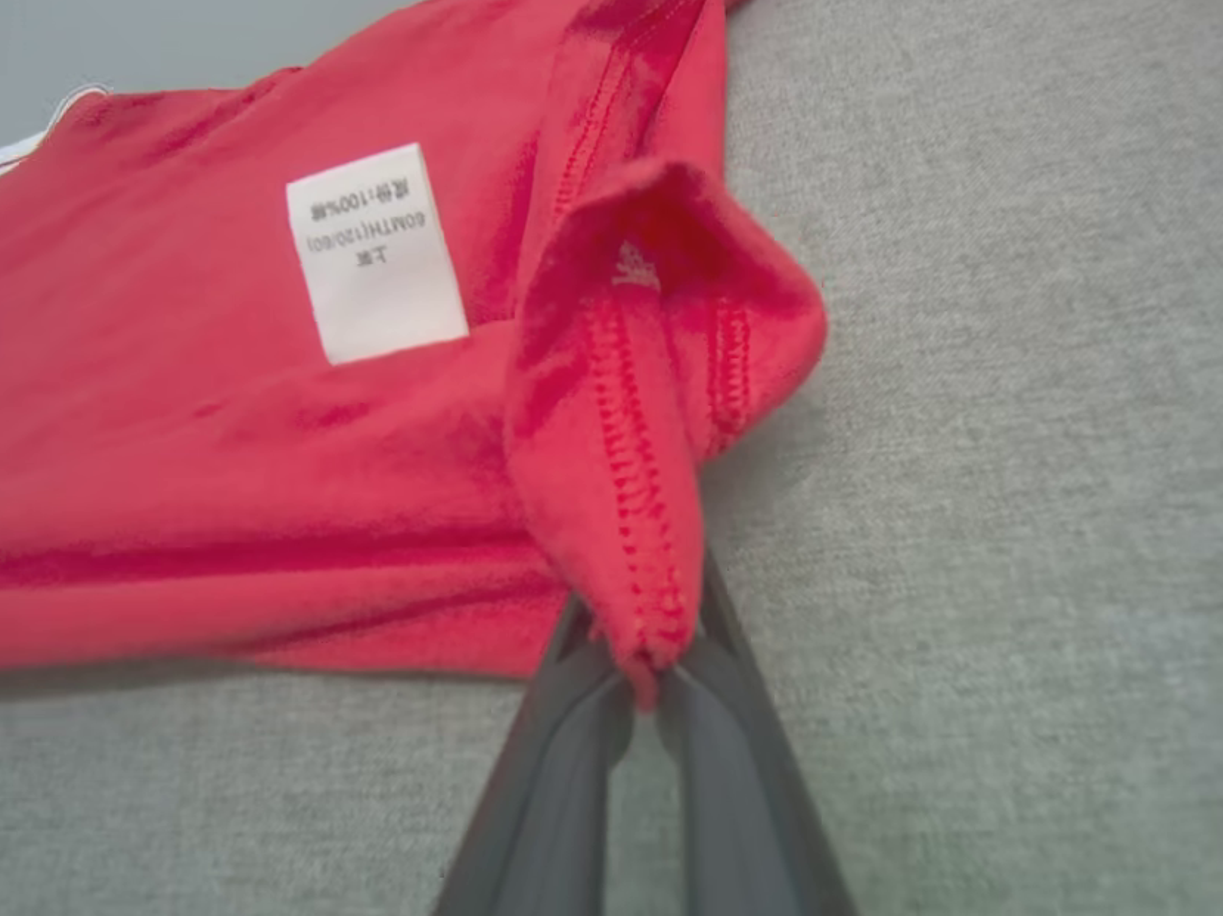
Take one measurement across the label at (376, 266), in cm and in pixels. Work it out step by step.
Actual span: about 3.3 cm
Edges: (349, 163), (399, 350)
Apparent span = sqrt((399 - 349)^2 + (350 - 163)^2) = 194 px
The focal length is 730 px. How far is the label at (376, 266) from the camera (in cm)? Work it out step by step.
Distance from the camera = focal length * actual span / apparent span = 730 * 3.3 / 194 = 12.4 cm
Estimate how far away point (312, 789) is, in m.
0.117
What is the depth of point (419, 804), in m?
0.110
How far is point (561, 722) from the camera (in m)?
0.072
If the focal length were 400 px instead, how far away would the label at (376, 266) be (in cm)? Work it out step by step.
Distance from the camera = focal length * actual span / apparent span = 400 * 3.3 / 194 = 6.8 cm
